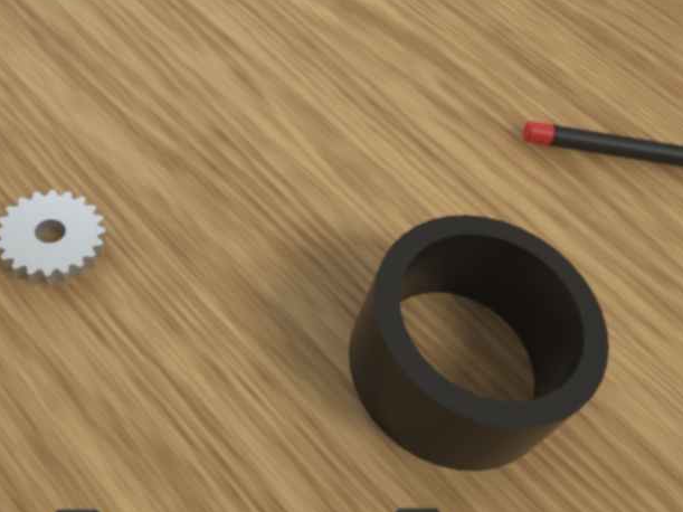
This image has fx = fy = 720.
Straight-line distance, the marker at [632, 148] to the gear at [53, 256]: 319 millimetres.
The camera's distance to point [396, 182] comes out to 380 millimetres.
The camera is separated from the marker at [632, 148] by 418 millimetres.
As the crow flies, point [53, 423] to point [245, 323] is 87 millimetres.
As for point [538, 143] and point [245, 323], the farther away is point [538, 143].
Between point [538, 143] and point [338, 256], the distance is 149 millimetres.
The camera's distance to point [382, 174] comes out to 381 millimetres.
Of point [53, 423] and point [338, 256], the shallower in depth is point [53, 423].
